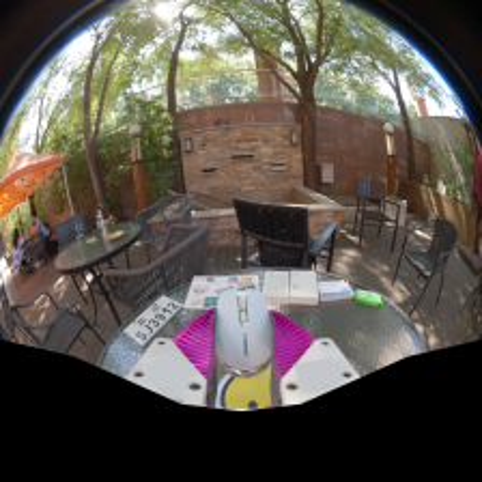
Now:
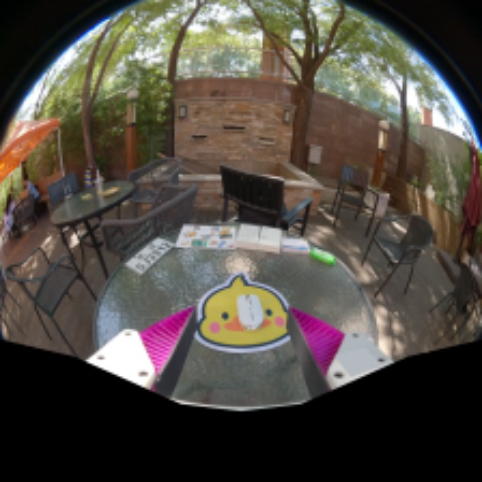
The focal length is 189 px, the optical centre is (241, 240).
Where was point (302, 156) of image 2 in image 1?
[315, 177]
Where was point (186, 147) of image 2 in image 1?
[196, 182]
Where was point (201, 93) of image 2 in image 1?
[204, 124]
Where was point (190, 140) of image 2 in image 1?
[200, 175]
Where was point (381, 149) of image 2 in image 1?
[391, 155]
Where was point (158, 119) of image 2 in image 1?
[164, 154]
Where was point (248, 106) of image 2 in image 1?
[253, 132]
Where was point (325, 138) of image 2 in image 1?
[335, 155]
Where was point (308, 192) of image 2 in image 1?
[328, 215]
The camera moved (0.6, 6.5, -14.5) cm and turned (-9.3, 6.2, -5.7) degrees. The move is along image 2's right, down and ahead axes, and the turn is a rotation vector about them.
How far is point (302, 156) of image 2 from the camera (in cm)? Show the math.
In image 1: (315, 177)
Lens distortion: too large to triangulate
Depth ~ 385.0 cm
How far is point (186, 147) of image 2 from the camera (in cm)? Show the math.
In image 1: (196, 182)
Lens distortion: too large to triangulate
Depth ~ 363.6 cm
